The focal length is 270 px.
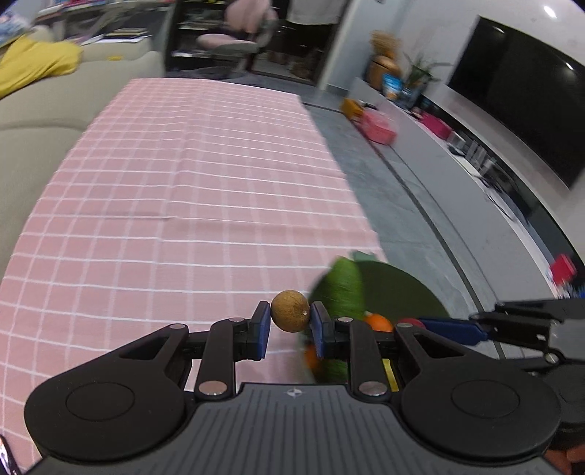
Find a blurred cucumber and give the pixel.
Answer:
(344,289)

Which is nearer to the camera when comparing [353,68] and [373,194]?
[373,194]

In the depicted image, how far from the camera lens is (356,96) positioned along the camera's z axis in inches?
93.63

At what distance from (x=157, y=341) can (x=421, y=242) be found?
131.7cm

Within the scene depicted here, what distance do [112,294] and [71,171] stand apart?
28.2 centimetres

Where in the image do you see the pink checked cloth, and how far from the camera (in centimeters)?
(183,205), 37.9 centimeters

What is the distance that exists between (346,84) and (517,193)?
2.126 meters

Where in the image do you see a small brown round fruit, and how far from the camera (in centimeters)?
(290,311), 14.7 centimeters

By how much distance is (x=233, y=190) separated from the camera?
435 millimetres

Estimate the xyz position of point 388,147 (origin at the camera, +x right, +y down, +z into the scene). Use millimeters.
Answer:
(735, -748, 1953)

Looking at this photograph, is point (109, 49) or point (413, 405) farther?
point (109, 49)

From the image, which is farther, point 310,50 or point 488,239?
point 310,50

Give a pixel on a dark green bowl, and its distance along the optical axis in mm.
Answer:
(406, 292), 313 mm

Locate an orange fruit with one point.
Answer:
(378, 322)

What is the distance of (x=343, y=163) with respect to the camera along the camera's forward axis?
59.49 inches

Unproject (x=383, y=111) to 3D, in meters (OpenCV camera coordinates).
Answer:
(0.746, -1.108, 2.012)

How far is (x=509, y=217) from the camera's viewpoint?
112.3 centimetres

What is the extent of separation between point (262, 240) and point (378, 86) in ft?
7.739

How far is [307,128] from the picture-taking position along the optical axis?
702 millimetres

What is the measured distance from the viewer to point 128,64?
827 mm

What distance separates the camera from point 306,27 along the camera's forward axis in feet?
8.420

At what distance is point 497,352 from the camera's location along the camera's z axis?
884mm
